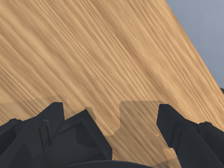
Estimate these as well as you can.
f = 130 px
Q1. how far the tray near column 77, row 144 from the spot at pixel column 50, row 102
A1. 8.5 cm or so.

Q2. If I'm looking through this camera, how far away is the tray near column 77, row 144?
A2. 21.6 cm.

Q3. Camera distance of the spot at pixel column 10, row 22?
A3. Estimated at 17.4 cm.

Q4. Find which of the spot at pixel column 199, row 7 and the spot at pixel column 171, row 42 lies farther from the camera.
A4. The spot at pixel column 199, row 7 is more distant.

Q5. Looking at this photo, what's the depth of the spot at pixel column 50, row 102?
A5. Around 20.1 cm.

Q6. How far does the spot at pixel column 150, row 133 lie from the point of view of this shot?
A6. I'd estimate 21.2 cm.

